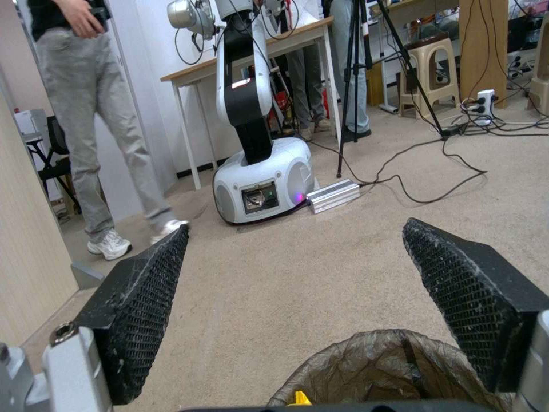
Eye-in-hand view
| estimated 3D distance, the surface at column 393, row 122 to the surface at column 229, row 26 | 1.258m |
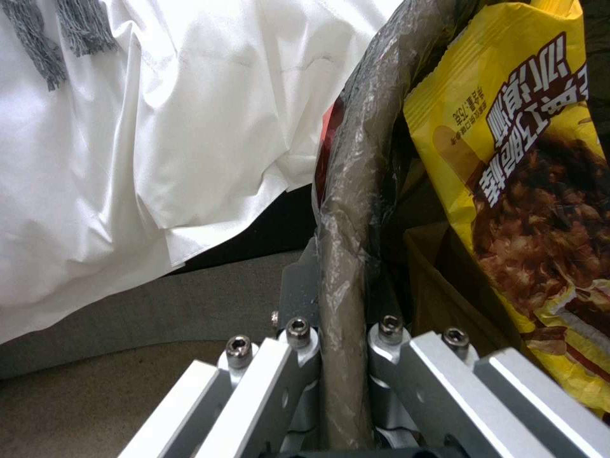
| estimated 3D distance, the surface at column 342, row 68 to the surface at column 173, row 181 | 0.164m |
